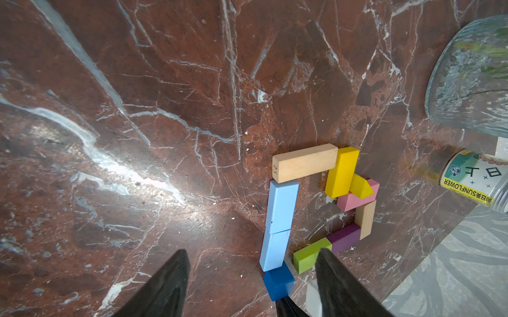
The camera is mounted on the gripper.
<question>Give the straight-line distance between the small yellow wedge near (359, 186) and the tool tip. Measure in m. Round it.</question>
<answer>about 0.19 m</answer>
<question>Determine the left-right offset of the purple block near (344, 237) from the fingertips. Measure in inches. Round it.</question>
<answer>right: 6 in</answer>
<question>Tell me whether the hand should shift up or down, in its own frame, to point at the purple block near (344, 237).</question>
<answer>down</answer>
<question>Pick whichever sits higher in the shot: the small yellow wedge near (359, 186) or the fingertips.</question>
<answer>the small yellow wedge near (359, 186)</answer>
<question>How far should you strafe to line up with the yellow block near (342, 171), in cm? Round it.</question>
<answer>right: 11 cm</answer>
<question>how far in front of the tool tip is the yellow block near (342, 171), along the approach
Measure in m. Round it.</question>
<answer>about 0.13 m</answer>
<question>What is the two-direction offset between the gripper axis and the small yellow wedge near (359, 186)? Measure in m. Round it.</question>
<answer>right: 0.14 m, down: 0.04 m</answer>
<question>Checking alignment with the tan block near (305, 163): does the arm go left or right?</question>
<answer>right</answer>
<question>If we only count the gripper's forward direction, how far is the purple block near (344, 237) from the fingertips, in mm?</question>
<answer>about 137 mm</answer>
